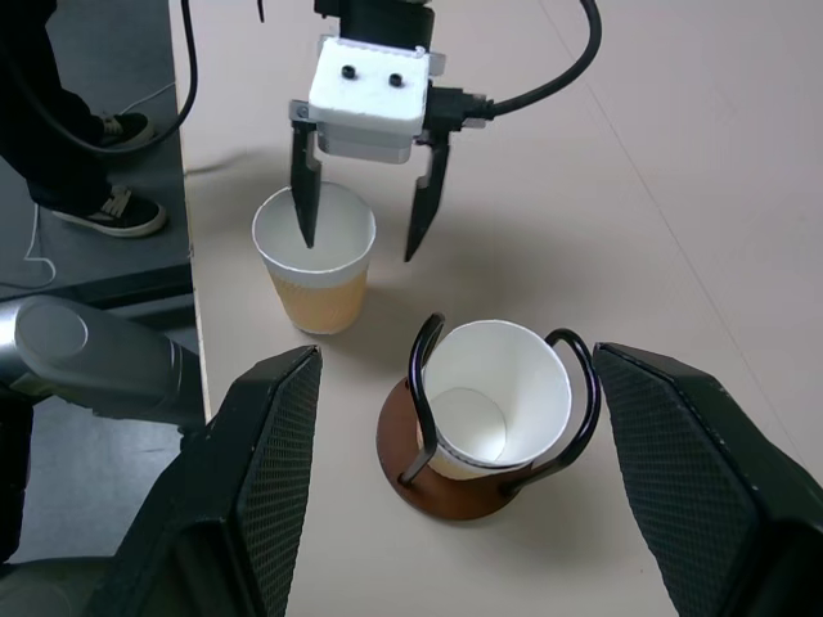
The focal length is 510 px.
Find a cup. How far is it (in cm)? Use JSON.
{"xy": [490, 391], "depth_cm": 31.9}
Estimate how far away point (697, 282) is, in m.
0.41
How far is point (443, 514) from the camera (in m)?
0.31
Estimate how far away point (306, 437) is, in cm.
9.2
